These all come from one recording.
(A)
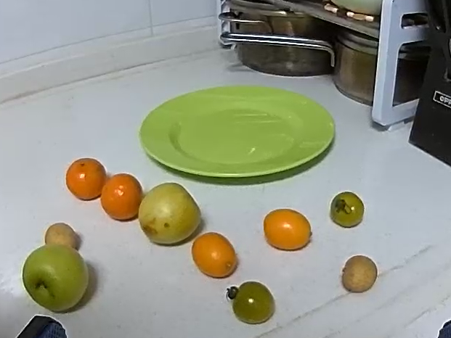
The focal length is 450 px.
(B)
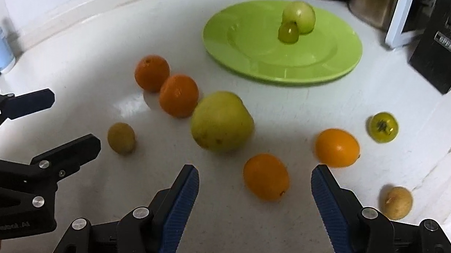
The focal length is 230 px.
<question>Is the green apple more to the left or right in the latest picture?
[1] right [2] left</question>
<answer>1</answer>
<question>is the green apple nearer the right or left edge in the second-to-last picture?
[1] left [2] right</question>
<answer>1</answer>
